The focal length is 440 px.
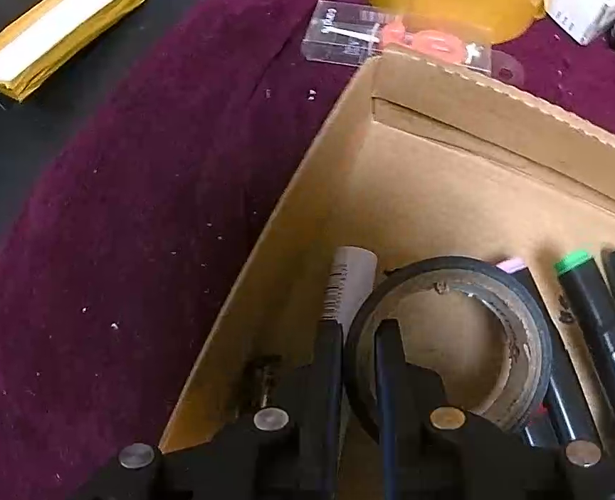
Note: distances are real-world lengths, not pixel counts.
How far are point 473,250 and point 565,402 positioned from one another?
66 mm

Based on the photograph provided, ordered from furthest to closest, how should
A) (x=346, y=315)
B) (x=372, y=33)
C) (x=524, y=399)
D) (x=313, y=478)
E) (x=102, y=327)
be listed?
(x=372, y=33)
(x=102, y=327)
(x=346, y=315)
(x=524, y=399)
(x=313, y=478)

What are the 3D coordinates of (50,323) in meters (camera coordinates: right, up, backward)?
(-0.109, -0.032, -0.160)

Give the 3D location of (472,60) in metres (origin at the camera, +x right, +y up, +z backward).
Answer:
(0.077, 0.089, -0.181)

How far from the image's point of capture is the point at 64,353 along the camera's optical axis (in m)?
0.155

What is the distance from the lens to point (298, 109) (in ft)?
0.600

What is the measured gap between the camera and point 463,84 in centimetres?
14.1

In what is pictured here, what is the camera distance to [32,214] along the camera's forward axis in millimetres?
178

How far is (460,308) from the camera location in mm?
145

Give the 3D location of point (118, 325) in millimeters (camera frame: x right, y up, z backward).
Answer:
(-74, -30, -158)

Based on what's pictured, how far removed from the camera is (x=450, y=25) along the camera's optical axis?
0.608 feet

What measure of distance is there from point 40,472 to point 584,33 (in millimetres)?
341

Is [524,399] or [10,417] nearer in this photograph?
[524,399]

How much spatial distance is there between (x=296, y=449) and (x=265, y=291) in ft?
0.211

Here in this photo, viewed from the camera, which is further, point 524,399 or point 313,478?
point 524,399

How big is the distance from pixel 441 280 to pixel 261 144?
99 mm

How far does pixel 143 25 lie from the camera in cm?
65.3

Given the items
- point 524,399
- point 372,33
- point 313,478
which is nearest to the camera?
point 313,478

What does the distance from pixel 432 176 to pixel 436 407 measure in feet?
0.348

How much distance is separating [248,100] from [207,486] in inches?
6.32

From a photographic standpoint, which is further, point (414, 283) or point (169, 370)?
point (169, 370)

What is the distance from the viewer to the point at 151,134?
0.603ft

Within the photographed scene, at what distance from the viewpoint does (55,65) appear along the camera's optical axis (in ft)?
1.917
